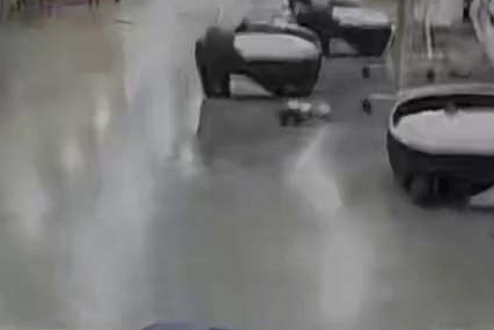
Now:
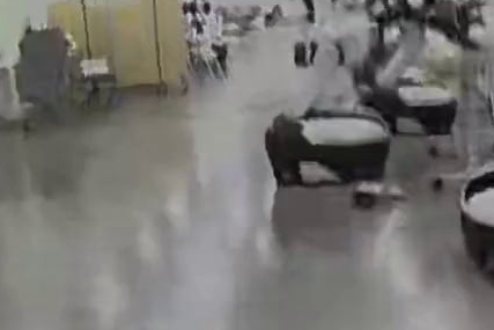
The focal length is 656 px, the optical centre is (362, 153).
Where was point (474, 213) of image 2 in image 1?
[402, 136]
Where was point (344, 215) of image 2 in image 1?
[270, 131]
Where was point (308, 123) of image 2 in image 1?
[240, 36]
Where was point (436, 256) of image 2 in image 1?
[361, 176]
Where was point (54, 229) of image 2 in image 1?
out of view
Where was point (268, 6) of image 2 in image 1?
out of view
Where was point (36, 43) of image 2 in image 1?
out of view
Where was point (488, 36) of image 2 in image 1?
out of view
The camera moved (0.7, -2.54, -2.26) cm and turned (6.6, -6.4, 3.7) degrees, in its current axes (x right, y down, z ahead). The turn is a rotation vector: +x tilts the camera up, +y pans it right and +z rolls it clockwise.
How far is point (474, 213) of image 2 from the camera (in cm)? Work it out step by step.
In image 1: (402, 136)
Lens distortion: small
With the camera's turn undone = (402, 136) rotated by (-6.6, 6.4, -3.7) degrees = (478, 207)
Disparity in y = 207 - 213 = -6 px, too small to triangulate
Depth by eye ~ 237.7 cm
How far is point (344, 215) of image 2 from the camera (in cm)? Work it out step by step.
In image 1: (270, 131)
Lens distortion: small
With the camera's turn undone = (270, 131) rotated by (-6.6, 6.4, -3.7) degrees = (345, 210)
Disparity in y = 210 - 215 = -5 px, too small to triangulate
Depth by eye ~ 329.2 cm
